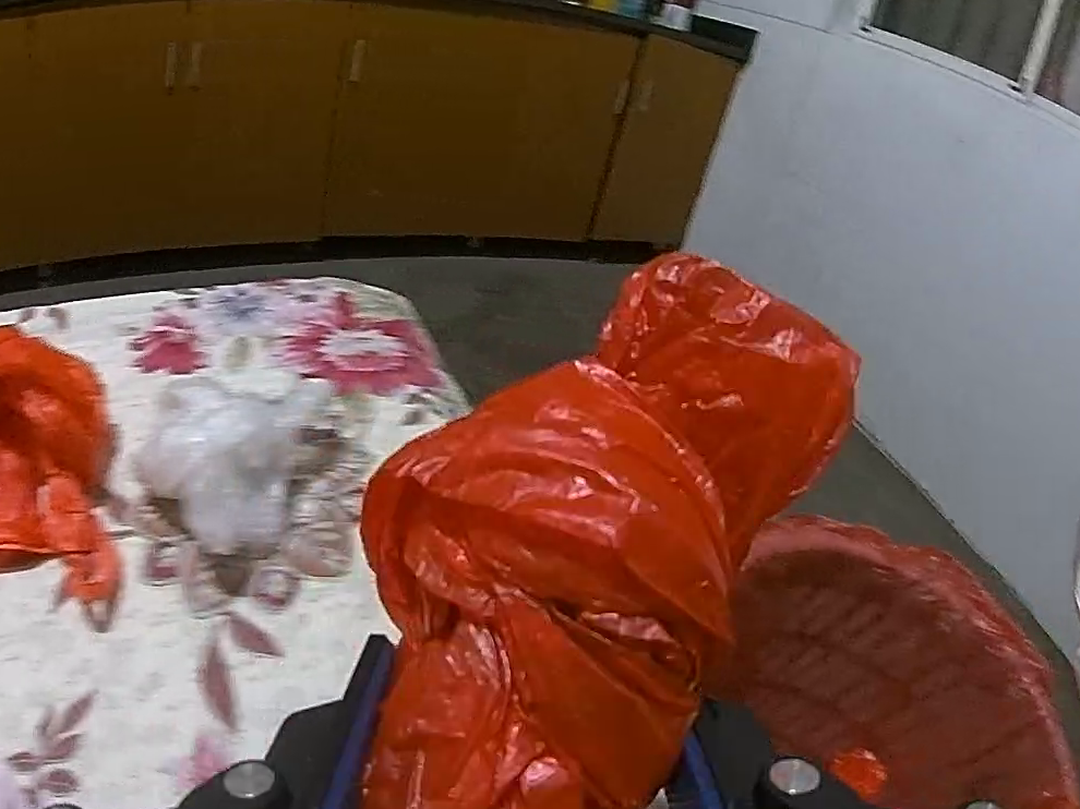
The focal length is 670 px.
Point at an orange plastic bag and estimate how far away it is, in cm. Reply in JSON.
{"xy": [554, 547], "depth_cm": 8.8}
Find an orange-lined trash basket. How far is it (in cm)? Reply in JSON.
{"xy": [875, 661], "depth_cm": 40.3}
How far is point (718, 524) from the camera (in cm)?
9.6
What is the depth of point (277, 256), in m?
1.588
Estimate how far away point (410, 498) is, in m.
0.099
